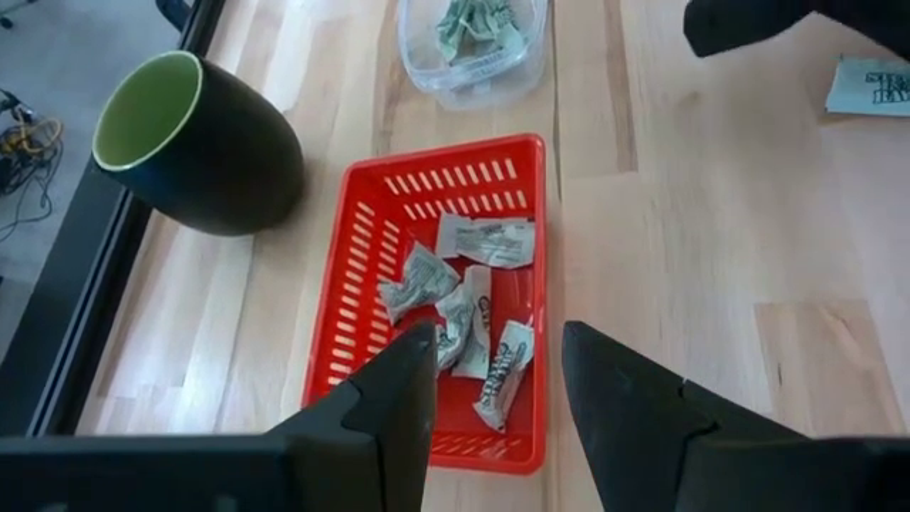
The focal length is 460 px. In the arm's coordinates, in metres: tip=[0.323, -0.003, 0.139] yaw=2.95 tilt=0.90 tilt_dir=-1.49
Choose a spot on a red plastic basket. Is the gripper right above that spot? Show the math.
Red plastic basket: at (481, 178)
Spot straight below the gripper: (556, 410)
Gap right in the picture ≈ -0.027 m
Gap up in the picture ≈ 0.123 m
Picture right, in the arm's axes = (cos(yaw), sin(yaw)) = (cos(2.95), sin(2.95)) = (-0.982, 0.190)
Picture up, in the arm's axes = (-sin(yaw), cos(yaw)) = (-0.190, -0.982)
Move = gap right · picture right + gap up · picture up = -0.027 · (-0.982, 0.190) + 0.123 · (-0.190, -0.982) = (0.003, -0.126) m
Goal = tip + move = (0.323, -0.003) + (0.003, -0.126) = (0.326, -0.129) m
Distance to move = √(0.003² + (-0.126)²) = 0.126 m
Lined up (within 0.02 m)? 0.126 ≥ 0.02, so no
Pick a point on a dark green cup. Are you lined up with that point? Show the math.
Dark green cup: at (196, 147)
Spot straight below the gripper: (556, 410)
Gap right in the picture ≈ -0.178 m
Gap up in the picture ≈ 0.145 m
Picture right, in the arm's axes = (cos(yaw), sin(yaw)) = (cos(2.95), sin(2.95)) = (-0.982, 0.190)
Picture up, in the arm's axes = (-sin(yaw), cos(yaw)) = (-0.190, -0.982)
Move = gap right · picture right + gap up · picture up = -0.178 · (-0.982, 0.190) + 0.145 · (-0.190, -0.982) = (0.147, -0.176) m
Goal = tip + move = (0.323, -0.003) + (0.147, -0.176) = (0.470, -0.179) m
Distance to move = √(0.147² + (-0.176)²) = 0.229 m
Lined up (within 0.02 m)? 0.229 ≥ 0.02, so no
